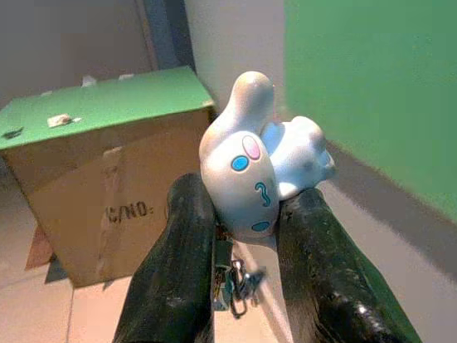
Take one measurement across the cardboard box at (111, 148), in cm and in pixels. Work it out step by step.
Actual span ≈ 58.6 cm
Endpoints: (37, 219), (193, 72)
Apparent span = √((193 − 37)² + (219 − 72)²) = 214 px
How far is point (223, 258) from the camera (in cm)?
9.0
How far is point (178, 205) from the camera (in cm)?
7.8
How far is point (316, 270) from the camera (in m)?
0.064
